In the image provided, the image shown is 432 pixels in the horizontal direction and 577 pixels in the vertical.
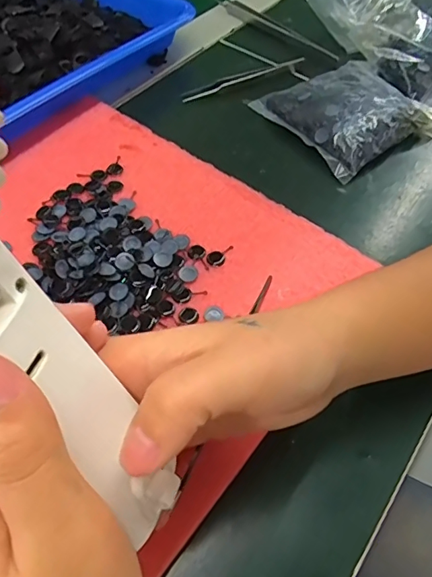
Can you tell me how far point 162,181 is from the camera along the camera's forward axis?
323 millimetres

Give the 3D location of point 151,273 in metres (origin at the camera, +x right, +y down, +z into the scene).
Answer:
(-0.037, -0.009, 0.274)

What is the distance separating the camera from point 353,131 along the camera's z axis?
0.342 m

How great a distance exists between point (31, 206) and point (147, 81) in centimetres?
16.7

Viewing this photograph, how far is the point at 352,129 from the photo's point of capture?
13.48 inches

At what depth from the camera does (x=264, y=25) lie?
0.453 meters

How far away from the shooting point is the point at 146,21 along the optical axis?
0.435m

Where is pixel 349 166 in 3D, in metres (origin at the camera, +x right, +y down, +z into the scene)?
(0.093, -0.085, 0.337)

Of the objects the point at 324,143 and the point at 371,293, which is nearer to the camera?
the point at 371,293

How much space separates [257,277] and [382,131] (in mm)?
155

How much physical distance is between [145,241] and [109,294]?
0.043 m

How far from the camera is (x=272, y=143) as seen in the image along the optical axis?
0.356 m

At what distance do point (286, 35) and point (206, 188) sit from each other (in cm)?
22.2

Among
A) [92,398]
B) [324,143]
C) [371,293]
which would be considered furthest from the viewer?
[324,143]

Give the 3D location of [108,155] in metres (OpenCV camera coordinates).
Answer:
(-0.073, -0.091, 0.331)

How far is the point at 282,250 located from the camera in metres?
0.292

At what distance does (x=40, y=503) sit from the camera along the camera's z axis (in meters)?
0.110

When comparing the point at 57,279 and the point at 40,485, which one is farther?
the point at 57,279

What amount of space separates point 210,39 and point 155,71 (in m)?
0.081

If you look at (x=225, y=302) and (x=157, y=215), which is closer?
(x=225, y=302)

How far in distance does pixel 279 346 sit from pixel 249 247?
0.142 metres

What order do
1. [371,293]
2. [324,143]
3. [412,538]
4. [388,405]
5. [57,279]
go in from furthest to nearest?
1. [412,538]
2. [324,143]
3. [57,279]
4. [388,405]
5. [371,293]

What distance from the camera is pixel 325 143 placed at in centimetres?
34.4
